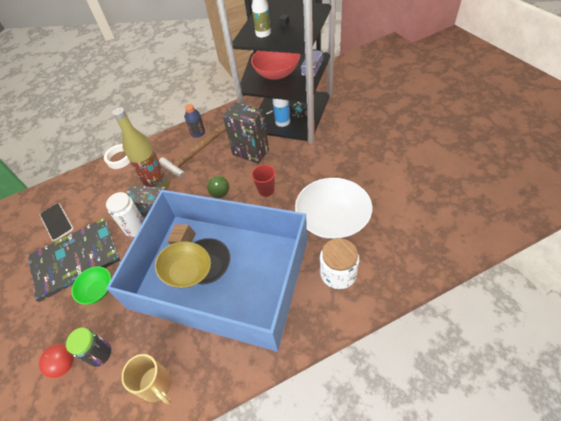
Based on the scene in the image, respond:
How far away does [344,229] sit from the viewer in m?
1.021

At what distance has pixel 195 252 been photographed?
956 mm

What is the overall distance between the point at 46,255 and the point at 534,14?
1.661 metres

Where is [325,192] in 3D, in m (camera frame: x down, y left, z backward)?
(-0.050, -0.124, -1.081)

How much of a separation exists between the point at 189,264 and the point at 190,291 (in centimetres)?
6.9

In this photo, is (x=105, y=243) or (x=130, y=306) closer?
(x=130, y=306)

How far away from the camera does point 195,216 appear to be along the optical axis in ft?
3.482

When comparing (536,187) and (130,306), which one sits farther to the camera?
(536,187)

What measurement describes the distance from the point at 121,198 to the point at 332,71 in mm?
794

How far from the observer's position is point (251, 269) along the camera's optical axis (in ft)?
3.191

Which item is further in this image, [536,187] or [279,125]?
[279,125]

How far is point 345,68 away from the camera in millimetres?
1447

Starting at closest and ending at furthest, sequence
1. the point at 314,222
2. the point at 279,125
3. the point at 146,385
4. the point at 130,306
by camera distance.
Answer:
the point at 146,385
the point at 130,306
the point at 314,222
the point at 279,125

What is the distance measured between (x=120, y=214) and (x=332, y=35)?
0.824 metres

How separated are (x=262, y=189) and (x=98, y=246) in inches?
19.53

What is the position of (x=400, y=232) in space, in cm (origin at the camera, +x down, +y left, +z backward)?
(5.8, -30.4, -100.8)

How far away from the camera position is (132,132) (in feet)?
3.227

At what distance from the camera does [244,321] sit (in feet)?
2.928

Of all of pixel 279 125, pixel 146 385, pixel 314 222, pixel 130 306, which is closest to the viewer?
pixel 146 385

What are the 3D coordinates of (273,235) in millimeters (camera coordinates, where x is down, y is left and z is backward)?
(68, 20, -1029)

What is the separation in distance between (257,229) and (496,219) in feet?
1.981

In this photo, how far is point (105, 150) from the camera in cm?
259.4

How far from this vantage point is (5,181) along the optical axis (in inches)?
73.80
